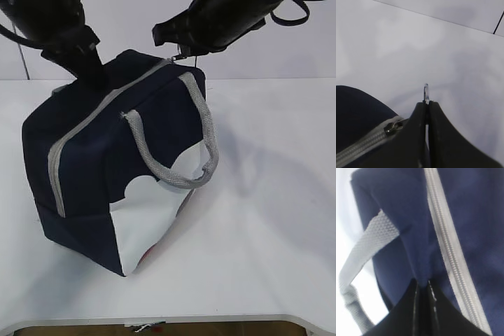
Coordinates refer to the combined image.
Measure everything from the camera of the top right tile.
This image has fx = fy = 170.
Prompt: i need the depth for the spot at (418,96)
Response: The camera is 346 mm from the spot at (418,96).

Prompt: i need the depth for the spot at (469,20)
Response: The camera is 367 mm from the spot at (469,20).

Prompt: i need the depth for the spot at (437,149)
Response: The camera is 68 mm from the spot at (437,149).

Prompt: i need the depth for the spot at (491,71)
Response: The camera is 352 mm from the spot at (491,71).

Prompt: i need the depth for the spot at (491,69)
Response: The camera is 354 mm from the spot at (491,69).

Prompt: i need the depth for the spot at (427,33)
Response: The camera is 400 mm from the spot at (427,33).

